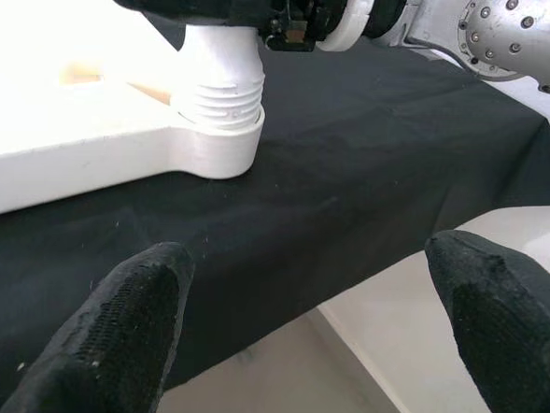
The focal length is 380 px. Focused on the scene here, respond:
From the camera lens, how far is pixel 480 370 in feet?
0.244

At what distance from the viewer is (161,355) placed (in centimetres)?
7.8

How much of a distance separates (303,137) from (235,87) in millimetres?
100

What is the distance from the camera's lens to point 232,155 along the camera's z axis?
0.795ft

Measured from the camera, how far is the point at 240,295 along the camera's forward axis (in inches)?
9.38

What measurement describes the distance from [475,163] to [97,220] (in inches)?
13.41

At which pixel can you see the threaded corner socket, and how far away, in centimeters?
[222,125], 22.6 centimeters

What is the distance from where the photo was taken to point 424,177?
1.057 ft

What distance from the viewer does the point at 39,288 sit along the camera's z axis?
18.3 centimetres

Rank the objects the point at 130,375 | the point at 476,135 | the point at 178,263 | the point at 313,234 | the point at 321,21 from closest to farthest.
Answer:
the point at 130,375 → the point at 178,263 → the point at 321,21 → the point at 313,234 → the point at 476,135

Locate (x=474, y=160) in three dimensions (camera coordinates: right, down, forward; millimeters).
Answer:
(196, -45, 365)

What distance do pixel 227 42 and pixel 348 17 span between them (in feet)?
0.212

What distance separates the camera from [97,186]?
23.1 cm

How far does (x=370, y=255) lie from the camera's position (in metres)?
0.317

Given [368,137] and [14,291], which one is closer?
[14,291]

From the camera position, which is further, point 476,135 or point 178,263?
point 476,135

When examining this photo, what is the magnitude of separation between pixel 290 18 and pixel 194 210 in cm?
12.0

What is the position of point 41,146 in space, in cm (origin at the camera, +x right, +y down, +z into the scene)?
(-12.4, -3.2, 20.3)
